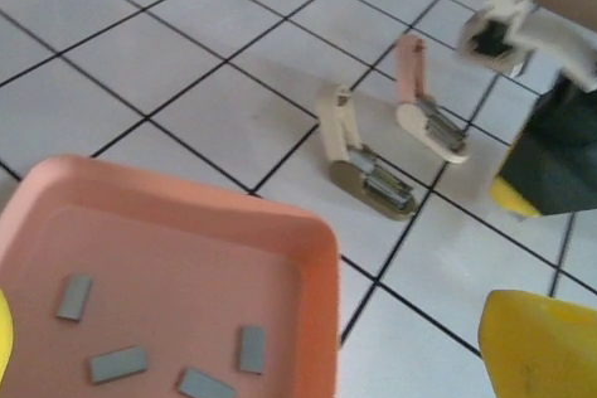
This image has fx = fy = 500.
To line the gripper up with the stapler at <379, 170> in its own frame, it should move 99 millimetres right and 111 millimetres down.
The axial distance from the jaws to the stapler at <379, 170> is 239 millimetres.
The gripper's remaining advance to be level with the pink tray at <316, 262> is 163 millimetres.
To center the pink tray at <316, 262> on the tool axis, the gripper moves 44 millimetres right and 129 millimetres down.
